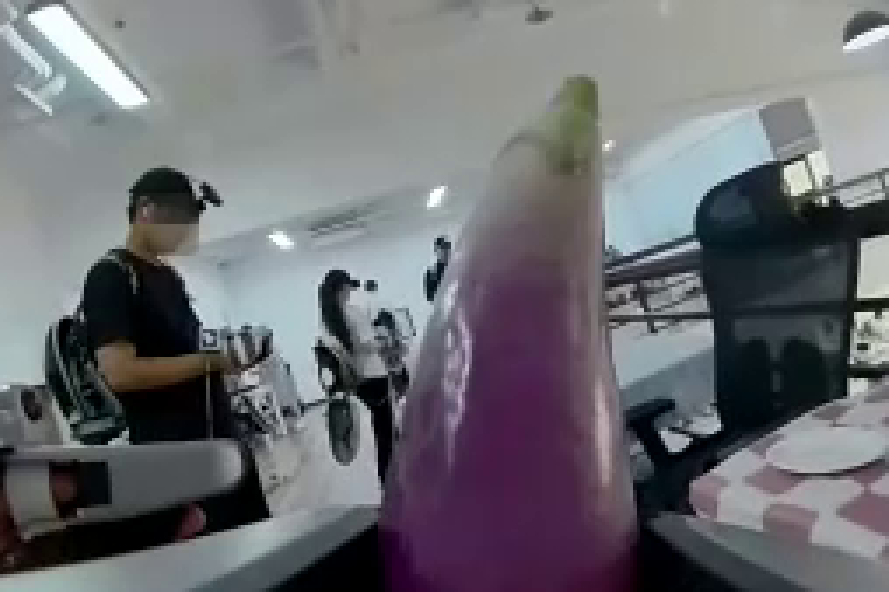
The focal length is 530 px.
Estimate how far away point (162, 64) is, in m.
3.454
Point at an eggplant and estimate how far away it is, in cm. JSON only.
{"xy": [512, 506], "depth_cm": 9.0}
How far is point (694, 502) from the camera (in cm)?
73.1
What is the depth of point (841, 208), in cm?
98.2
